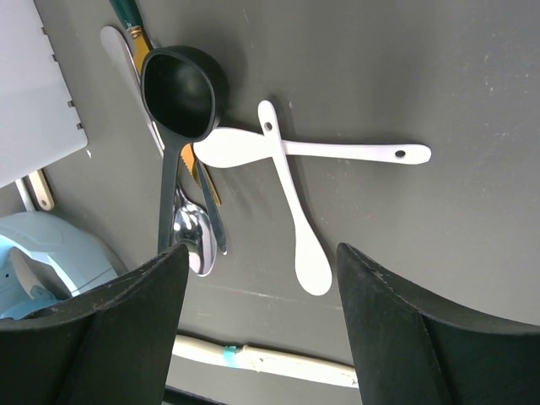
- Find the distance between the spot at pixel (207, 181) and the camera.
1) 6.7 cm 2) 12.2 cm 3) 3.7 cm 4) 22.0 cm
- 4
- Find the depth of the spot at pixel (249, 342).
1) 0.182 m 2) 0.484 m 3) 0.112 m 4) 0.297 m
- 4
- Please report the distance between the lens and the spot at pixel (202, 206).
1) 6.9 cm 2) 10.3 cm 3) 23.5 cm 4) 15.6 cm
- 3
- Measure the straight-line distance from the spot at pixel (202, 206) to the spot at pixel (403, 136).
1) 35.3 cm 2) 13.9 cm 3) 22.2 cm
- 2
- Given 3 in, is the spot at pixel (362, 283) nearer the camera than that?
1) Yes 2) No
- 2
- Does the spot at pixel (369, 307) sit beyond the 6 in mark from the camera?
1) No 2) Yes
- 1
